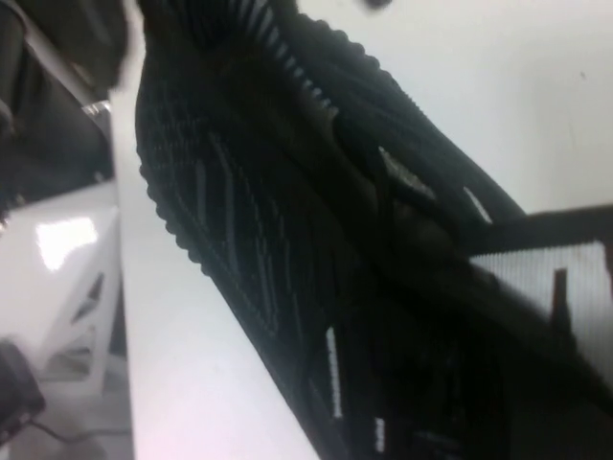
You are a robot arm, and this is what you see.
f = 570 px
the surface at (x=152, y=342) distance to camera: 421 millimetres.
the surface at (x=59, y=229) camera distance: 489 millimetres.
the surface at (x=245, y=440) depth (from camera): 375 millimetres.
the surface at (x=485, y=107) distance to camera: 436 millimetres.
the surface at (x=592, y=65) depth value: 428 millimetres.
